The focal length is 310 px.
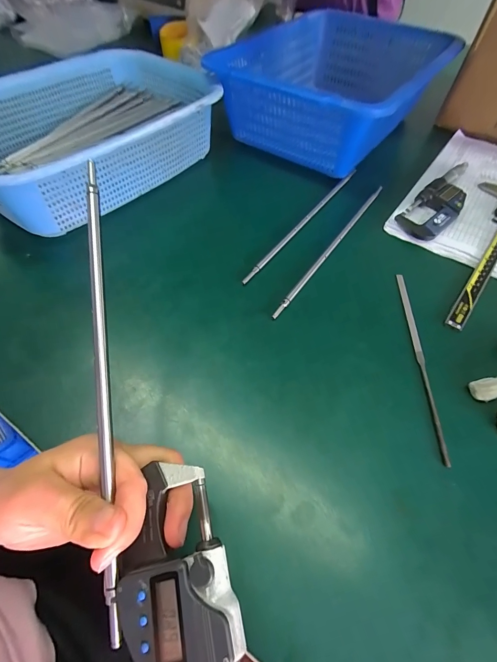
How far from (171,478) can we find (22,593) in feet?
0.737

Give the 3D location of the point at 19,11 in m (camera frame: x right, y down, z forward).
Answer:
(-0.479, -0.670, 0.641)

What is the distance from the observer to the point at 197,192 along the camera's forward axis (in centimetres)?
44.9

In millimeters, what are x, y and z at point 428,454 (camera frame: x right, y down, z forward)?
(140, 96, 244)

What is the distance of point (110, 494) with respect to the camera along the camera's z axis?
0.169m

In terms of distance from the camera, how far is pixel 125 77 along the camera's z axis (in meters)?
0.459

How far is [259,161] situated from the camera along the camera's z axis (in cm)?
48.6

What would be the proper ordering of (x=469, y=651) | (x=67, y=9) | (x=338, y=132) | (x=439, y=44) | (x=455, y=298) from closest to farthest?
(x=469, y=651) < (x=455, y=298) < (x=338, y=132) < (x=439, y=44) < (x=67, y=9)

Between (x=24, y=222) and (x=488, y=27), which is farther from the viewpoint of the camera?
(x=488, y=27)

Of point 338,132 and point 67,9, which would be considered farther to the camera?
point 67,9

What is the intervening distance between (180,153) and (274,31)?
0.253 metres

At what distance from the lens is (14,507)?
15.8cm

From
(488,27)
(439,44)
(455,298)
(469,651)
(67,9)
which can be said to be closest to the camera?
(469,651)

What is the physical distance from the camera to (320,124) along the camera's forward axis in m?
0.383

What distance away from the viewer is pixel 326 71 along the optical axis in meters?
0.580

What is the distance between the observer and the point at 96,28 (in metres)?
0.673

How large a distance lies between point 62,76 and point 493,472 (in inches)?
25.73

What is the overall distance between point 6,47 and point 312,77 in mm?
639

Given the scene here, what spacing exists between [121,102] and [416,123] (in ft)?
1.632

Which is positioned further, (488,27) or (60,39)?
(60,39)

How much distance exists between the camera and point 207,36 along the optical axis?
0.634m

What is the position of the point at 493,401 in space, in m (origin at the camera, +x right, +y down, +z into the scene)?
(0.208, 0.060, 0.265)
